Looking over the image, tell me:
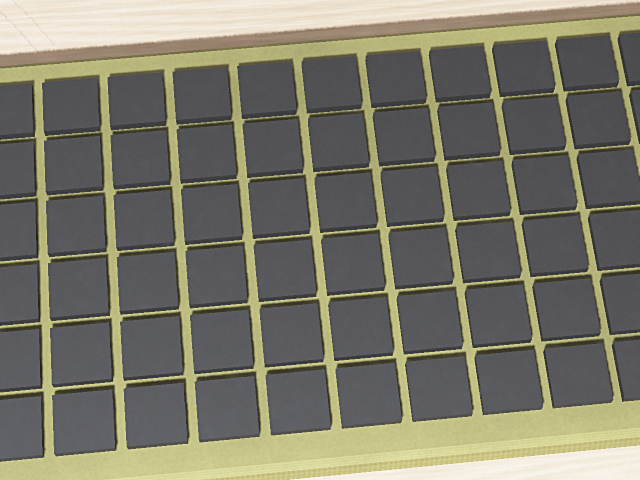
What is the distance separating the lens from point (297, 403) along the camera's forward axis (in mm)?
385

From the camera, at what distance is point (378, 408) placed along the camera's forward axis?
0.384 meters

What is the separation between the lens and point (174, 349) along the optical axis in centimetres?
39.0

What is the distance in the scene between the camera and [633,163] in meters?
0.413

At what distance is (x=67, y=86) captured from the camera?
0.420 metres

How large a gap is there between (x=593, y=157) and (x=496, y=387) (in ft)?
0.247

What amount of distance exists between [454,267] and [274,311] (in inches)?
2.05

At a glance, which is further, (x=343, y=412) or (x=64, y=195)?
(x=64, y=195)

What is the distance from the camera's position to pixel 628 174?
1.351 ft

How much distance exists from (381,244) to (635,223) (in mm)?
72

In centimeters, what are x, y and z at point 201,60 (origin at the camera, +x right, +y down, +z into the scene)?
(-3.5, -5.3, 42.8)

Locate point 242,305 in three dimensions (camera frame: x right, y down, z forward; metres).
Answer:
(-0.021, 0.018, 0.398)

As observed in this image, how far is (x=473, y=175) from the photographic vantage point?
0.411 m

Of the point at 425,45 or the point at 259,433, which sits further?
the point at 425,45

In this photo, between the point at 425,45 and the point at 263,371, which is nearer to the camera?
the point at 263,371

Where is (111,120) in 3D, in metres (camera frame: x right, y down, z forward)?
(-0.060, -0.034, 0.416)

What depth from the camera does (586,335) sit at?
0.394 meters

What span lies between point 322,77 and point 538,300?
91mm

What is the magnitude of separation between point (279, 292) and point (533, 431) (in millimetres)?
78

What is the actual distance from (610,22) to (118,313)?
17.1 cm

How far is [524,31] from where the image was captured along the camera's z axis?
1.421 ft
